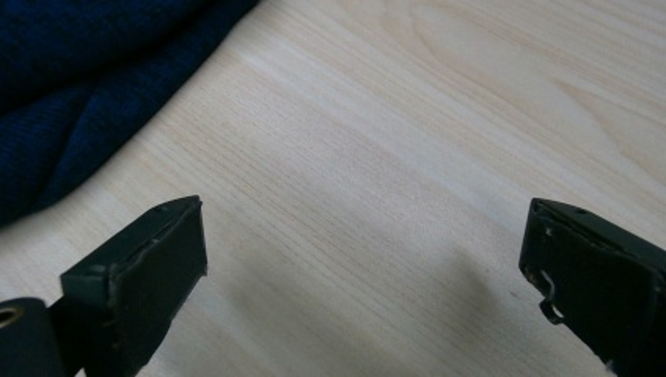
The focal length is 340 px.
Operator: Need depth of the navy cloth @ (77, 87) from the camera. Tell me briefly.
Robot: The depth of the navy cloth @ (77, 87) is 120 mm.
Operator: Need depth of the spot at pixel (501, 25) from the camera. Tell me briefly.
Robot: The depth of the spot at pixel (501, 25) is 150 mm.
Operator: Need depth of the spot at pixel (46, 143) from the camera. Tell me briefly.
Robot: The depth of the spot at pixel (46, 143) is 113 mm.
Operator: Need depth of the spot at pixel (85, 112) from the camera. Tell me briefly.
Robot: The depth of the spot at pixel (85, 112) is 120 mm.
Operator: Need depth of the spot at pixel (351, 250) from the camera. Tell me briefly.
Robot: The depth of the spot at pixel (351, 250) is 114 mm.
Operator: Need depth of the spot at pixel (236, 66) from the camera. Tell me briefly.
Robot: The depth of the spot at pixel (236, 66) is 141 mm.
